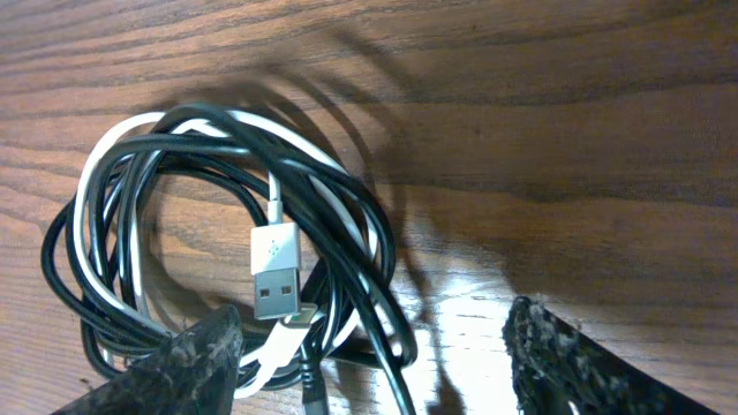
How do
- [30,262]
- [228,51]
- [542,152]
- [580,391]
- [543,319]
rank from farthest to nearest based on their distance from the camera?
[30,262] > [228,51] > [542,152] > [543,319] > [580,391]

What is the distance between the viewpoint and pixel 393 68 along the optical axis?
114mm

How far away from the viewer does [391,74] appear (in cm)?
11.5

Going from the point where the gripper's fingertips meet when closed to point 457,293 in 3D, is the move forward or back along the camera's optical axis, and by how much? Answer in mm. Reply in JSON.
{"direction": "forward", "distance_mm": 21}

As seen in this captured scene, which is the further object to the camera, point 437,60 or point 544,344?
point 437,60

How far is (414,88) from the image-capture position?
4.44 inches

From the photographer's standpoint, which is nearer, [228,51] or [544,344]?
[544,344]

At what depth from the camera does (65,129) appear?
0.171 metres

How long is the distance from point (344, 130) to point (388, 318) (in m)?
0.061

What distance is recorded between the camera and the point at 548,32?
9.8 centimetres

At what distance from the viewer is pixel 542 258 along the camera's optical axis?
10.6cm

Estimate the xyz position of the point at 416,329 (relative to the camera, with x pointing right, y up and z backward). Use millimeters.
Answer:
(17, -40, -122)

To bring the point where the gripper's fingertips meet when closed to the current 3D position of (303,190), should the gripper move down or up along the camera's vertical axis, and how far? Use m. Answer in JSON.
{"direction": "up", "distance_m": 0.039}

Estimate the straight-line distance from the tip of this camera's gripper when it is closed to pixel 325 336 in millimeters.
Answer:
27

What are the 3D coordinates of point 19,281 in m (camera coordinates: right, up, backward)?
(-0.187, -0.041, -0.200)

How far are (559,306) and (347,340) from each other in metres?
0.069

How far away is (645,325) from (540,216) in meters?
0.039

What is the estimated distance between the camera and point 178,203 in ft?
0.499

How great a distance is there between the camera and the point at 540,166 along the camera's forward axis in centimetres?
10.3

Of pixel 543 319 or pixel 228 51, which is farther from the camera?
pixel 228 51

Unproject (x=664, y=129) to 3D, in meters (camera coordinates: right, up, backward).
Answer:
(0.075, 0.019, -0.092)

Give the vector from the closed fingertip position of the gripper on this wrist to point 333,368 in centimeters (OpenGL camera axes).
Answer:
(-1.1, -2.4, -4.1)

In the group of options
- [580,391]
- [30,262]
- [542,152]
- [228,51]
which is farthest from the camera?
[30,262]

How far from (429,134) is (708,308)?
0.085 m

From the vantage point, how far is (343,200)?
0.119 m

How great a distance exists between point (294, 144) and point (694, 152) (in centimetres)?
10.9

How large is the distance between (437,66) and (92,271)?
5.80 inches
